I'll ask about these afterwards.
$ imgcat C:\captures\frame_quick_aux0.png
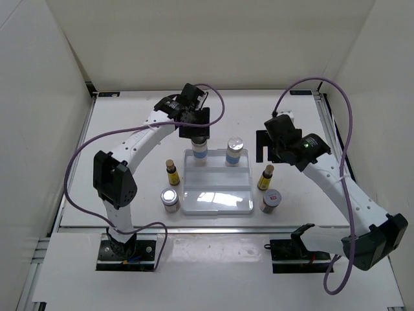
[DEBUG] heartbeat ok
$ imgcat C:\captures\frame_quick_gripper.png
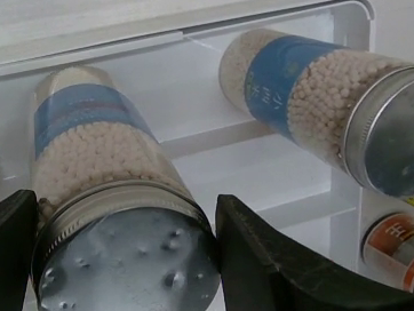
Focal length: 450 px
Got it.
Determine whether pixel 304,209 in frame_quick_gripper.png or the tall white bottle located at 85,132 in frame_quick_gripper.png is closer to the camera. The tall white bottle located at 85,132 in frame_quick_gripper.png
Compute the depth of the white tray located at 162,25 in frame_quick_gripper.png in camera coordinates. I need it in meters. Around 0.275 m
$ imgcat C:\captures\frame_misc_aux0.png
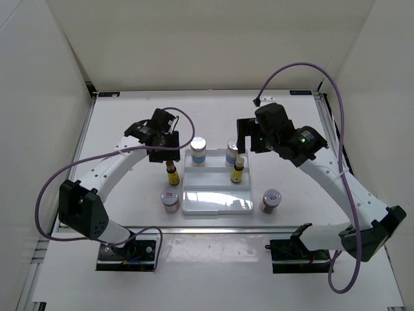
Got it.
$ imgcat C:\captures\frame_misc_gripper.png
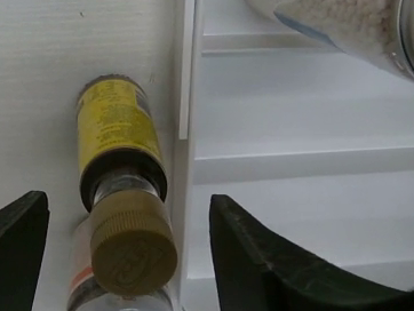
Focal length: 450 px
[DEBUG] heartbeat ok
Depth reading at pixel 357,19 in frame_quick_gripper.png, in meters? Around 0.316 m
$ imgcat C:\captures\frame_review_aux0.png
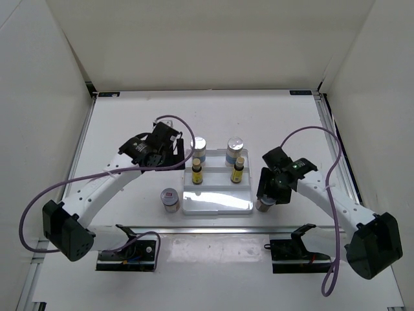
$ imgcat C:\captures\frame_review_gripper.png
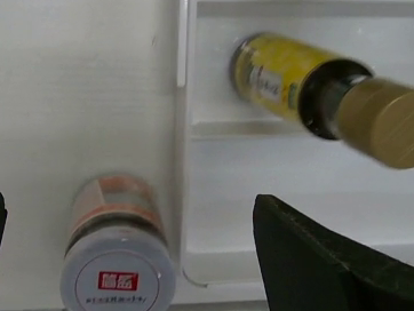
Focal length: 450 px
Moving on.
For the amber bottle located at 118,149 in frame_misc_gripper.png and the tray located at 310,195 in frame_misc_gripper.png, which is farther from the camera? The tray
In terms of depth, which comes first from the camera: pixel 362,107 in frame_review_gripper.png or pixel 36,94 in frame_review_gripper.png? Pixel 362,107 in frame_review_gripper.png
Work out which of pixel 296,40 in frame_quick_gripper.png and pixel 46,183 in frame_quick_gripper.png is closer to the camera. Pixel 46,183 in frame_quick_gripper.png
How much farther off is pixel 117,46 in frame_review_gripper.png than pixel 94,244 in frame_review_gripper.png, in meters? Around 0.061 m
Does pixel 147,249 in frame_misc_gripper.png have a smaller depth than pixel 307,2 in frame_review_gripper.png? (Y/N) Y
